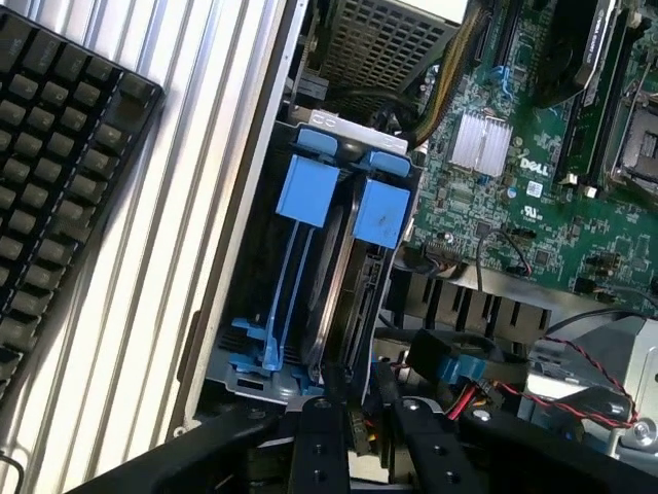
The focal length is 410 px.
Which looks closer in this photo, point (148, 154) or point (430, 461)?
point (430, 461)

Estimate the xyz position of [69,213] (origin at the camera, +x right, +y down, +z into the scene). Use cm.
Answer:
(-17.8, -2.6, 27.5)

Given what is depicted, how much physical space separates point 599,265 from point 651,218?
0.073 m

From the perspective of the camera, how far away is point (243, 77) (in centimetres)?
32.4

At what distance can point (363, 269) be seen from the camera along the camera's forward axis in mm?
185

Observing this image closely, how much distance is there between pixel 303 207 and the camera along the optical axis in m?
0.172

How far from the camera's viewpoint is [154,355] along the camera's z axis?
32.2cm

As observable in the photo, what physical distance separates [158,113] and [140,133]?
30mm

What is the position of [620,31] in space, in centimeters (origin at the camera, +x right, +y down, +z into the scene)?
(23.3, -17.5, 31.9)

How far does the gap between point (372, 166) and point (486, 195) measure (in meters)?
0.193

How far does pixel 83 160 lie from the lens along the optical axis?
0.274 meters

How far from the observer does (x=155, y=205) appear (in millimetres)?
317

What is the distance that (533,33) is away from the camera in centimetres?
33.5

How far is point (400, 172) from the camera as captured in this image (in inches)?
6.85

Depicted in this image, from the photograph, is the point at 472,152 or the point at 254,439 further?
the point at 472,152

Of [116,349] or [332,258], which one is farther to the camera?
[116,349]

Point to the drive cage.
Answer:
(246, 269)

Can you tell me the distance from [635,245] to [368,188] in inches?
12.39
